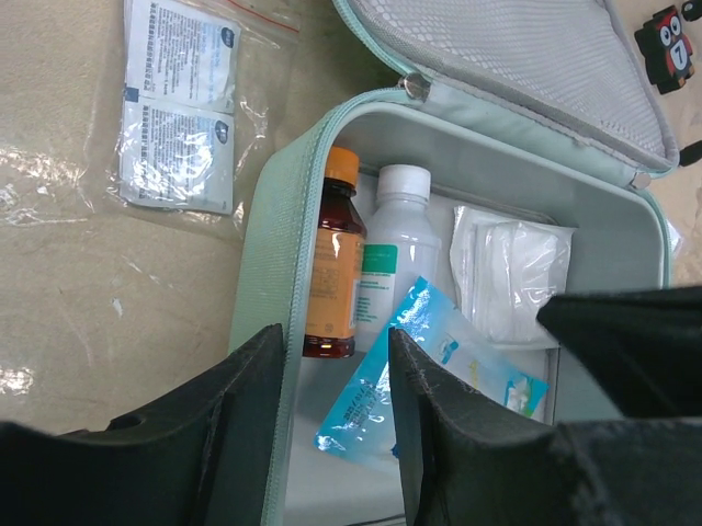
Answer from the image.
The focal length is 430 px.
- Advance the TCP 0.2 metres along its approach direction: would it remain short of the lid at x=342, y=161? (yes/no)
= no
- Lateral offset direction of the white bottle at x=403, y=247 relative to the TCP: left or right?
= right
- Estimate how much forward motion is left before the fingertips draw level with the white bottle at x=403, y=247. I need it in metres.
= 0.069
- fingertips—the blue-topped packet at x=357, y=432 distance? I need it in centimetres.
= 7.7
